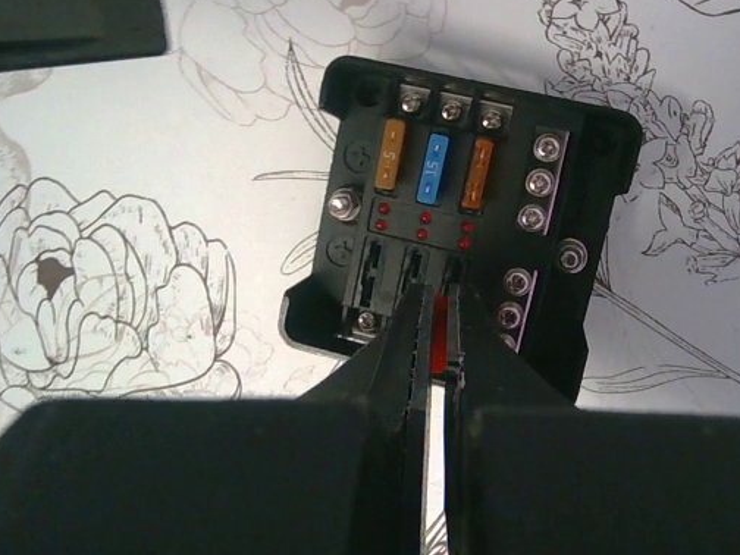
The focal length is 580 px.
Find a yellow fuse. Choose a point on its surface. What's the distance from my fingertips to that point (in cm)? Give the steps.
Where the fingertips would meet: pixel (424, 299), depth ≈ 14.9 cm
Yellow fuse: pixel (394, 131), depth ≈ 16.4 cm
Ahead = object depth - fingertip depth = 16.4 - 14.9 = 1.5 cm
Right of the fingertips ≈ -0.9 cm
Down from the fingertips ≈ -4.6 cm
Total distance = √(ahead² + right² + down²) = √(1.5² + (-0.9)² + (-4.6)²) = 4.9 cm
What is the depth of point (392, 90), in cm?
16.6
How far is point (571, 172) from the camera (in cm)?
16.3
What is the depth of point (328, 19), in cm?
19.2
